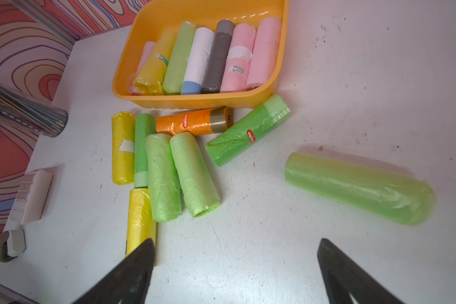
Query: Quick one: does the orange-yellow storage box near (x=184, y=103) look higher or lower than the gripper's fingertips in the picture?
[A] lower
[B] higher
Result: [B] higher
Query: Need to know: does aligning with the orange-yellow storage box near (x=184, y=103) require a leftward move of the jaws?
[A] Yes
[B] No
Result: [A] Yes
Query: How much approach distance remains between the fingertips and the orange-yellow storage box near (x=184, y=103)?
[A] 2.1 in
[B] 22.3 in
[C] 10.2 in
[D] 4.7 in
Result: [C] 10.2 in
